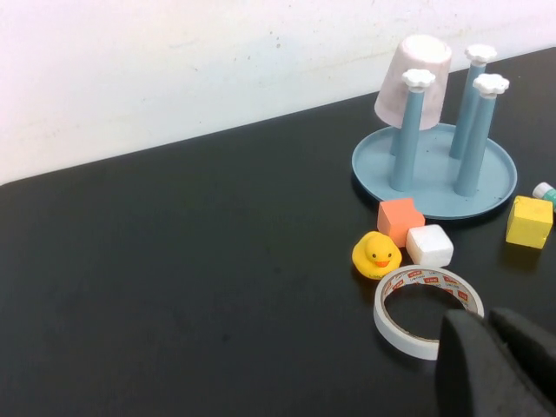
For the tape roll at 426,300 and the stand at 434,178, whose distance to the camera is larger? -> the stand
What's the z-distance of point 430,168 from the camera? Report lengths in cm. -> approx. 66.3 cm
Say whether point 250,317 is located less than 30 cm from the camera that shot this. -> no
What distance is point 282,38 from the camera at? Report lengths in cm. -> approx. 70.0 cm
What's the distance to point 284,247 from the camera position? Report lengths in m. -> approx. 0.549 m
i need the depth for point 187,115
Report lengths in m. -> approx. 0.696 m
